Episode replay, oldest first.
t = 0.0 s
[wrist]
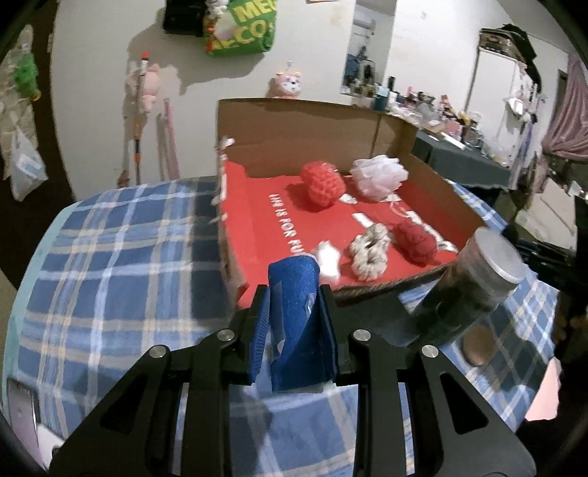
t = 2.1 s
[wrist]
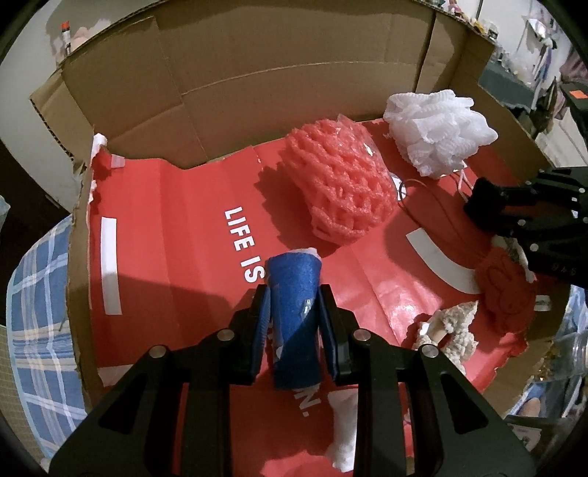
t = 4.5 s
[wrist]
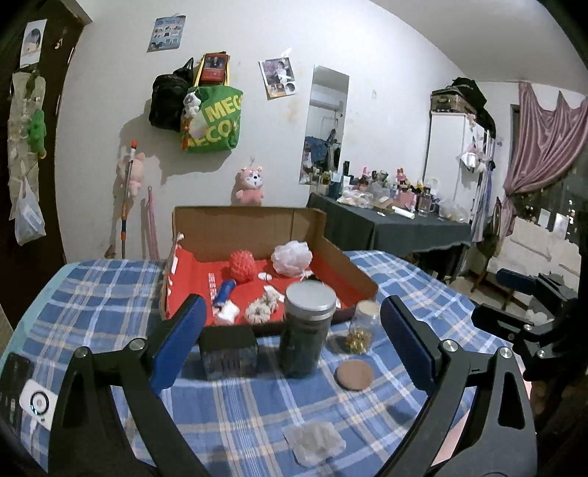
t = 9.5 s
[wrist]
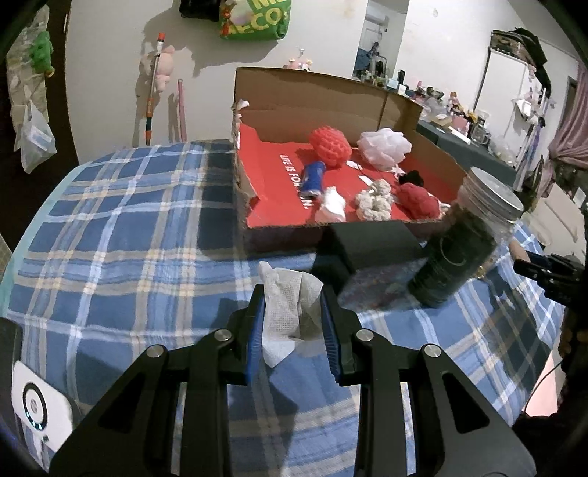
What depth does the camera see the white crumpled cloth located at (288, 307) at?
11.0 cm
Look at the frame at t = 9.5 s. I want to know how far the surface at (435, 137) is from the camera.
74.0 cm
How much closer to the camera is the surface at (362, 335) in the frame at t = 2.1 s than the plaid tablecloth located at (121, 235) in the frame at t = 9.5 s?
11.2 cm
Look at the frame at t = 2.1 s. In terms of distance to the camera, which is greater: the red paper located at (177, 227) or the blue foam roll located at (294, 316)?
The red paper
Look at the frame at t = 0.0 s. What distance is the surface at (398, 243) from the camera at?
29.0 cm
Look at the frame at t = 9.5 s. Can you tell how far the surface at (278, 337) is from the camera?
10.4 cm
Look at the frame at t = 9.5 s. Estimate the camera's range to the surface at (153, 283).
15.8 cm
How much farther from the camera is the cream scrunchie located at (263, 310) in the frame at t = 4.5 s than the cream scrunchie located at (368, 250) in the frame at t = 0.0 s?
11.0 cm
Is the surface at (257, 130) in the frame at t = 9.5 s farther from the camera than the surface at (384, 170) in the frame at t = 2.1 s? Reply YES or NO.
YES
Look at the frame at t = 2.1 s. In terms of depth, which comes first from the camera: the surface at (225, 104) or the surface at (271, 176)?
The surface at (225, 104)
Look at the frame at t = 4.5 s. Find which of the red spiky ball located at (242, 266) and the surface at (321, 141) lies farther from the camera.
The surface at (321, 141)
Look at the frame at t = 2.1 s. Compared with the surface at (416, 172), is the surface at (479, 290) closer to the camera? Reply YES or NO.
YES
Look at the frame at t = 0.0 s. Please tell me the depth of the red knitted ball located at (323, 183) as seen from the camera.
29.8 cm
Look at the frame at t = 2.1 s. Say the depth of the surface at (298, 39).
10.8 cm
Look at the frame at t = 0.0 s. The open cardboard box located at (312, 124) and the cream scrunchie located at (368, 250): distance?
22.7 cm
